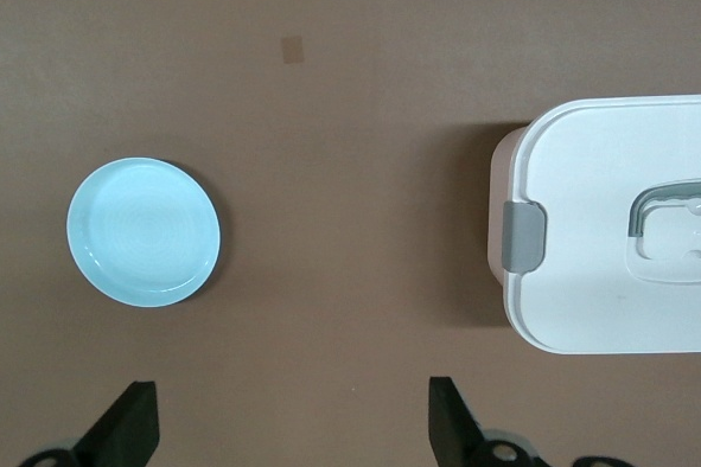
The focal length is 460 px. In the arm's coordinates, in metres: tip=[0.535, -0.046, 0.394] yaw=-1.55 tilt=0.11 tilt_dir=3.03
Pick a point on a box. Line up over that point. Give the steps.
Box: pixel (607, 223)
Spot straight below the gripper: (321, 201)
Offset right in the picture ≈ 0.257 m
Offset up in the picture ≈ 0.003 m
Picture right, in the arm's axes = (cos(yaw), sin(yaw)) = (cos(-1.55), sin(-1.55)) = (0.021, -1.000)
Picture up, in the arm's axes = (-sin(yaw), cos(yaw)) = (1.000, 0.021)
Move = offset right × picture right + offset up × picture up = 0.257 × (0.021, -1.000) + 0.003 × (1.000, 0.021) = (0.008, -0.257) m
Target = tip + move = (0.535, -0.046) + (0.008, -0.257) = (0.543, -0.303) m
Length of the move = √(0.008² + (-0.257)²) = 0.257 m
Already lined up (within 0.02 m)? 0.257 ≥ 0.02, so no
